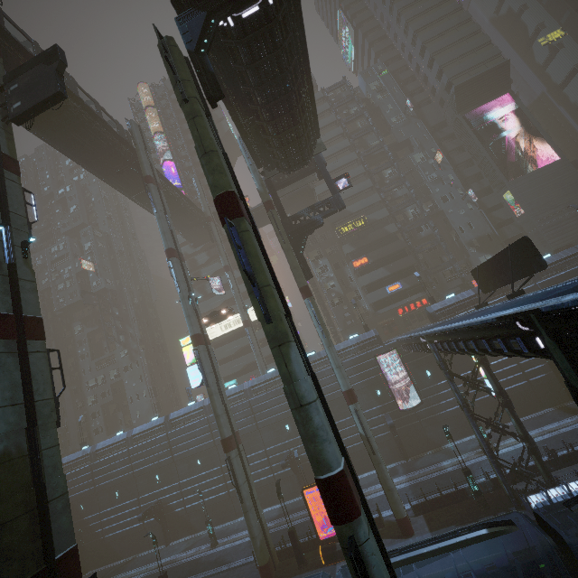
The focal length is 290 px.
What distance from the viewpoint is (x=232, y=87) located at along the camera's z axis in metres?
17.1

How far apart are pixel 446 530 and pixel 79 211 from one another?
81378 millimetres

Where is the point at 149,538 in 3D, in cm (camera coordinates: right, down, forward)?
(-1726, 3089, 3575)

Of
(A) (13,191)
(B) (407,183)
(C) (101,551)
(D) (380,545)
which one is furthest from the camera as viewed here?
(B) (407,183)

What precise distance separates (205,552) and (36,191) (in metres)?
84.6

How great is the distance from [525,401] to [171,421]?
137ft

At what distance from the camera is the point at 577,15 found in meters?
54.4

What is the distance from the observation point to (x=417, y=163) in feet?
167

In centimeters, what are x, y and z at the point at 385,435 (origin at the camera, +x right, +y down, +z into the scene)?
(1079, 1646, 3241)

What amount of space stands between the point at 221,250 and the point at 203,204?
881cm

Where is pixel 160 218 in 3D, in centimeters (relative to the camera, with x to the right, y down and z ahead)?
(-1298, -715, 2916)

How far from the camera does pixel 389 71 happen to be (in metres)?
57.5

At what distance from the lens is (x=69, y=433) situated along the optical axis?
54938mm

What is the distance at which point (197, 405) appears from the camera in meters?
38.5

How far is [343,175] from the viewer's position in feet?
91.5

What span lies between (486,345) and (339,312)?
3486 cm

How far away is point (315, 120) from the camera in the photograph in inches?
894

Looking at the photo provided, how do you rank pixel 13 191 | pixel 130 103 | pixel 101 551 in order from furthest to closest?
pixel 130 103
pixel 101 551
pixel 13 191

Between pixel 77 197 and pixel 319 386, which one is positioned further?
pixel 77 197

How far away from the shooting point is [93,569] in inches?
1437

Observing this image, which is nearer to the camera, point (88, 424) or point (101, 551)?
point (101, 551)

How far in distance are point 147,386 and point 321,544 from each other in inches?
1779
